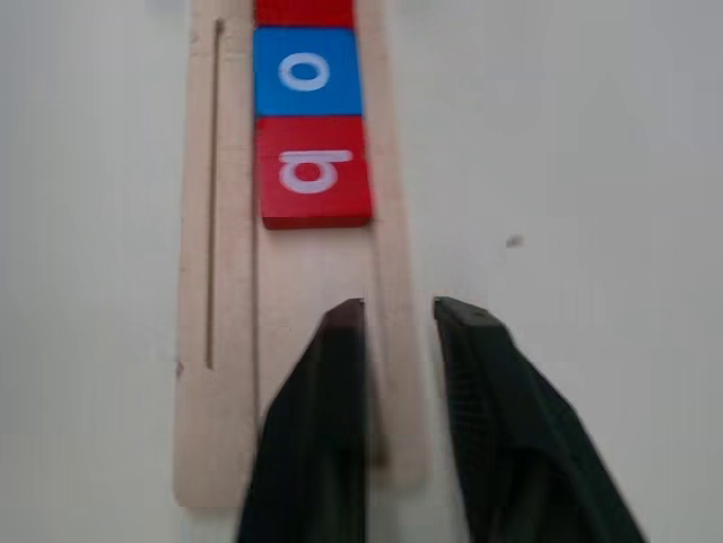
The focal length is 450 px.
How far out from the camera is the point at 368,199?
0.12 m

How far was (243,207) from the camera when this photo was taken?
0.12m

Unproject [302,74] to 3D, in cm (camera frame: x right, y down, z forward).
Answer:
(-1.5, -5.6, 12.5)

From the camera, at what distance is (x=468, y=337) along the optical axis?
0.08 m

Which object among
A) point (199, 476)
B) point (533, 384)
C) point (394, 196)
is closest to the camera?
point (533, 384)

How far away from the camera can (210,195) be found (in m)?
0.12

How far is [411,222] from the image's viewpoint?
0.13m

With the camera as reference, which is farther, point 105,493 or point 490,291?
point 490,291

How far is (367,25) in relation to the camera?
13.9 centimetres

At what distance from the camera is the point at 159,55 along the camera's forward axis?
0.13 metres

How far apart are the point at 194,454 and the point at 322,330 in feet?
0.14

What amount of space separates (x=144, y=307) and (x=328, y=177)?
5.8 cm

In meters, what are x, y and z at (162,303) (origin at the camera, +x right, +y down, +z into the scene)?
(-0.050, 0.008, 0.114)

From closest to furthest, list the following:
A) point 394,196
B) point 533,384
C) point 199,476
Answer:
point 533,384, point 199,476, point 394,196

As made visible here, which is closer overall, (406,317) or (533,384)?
(533,384)

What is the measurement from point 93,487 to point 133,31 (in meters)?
0.13

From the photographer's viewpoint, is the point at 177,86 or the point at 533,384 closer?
the point at 533,384

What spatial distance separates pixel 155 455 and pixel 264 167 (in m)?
0.07

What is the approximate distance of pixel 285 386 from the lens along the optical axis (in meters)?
0.07

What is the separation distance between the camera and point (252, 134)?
0.12 metres

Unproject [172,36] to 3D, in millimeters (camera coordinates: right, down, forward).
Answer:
(-57, -73, 136)

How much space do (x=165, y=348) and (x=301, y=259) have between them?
0.04m

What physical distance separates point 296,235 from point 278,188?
0.01 m
